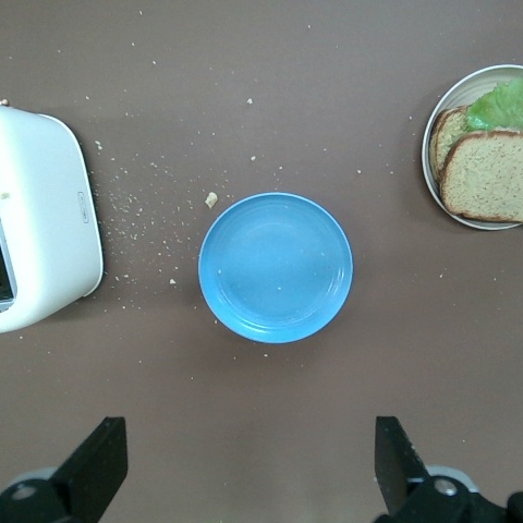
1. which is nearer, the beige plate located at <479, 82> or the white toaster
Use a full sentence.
Weighing the beige plate located at <479, 82> against the white toaster for camera distance, the nearer is the white toaster.
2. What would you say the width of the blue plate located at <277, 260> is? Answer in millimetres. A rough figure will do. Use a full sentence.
In reality, the blue plate located at <277, 260> is 198mm wide.
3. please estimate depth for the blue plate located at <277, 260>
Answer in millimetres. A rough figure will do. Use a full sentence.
The distance from the camera to the blue plate located at <277, 260> is 559mm.
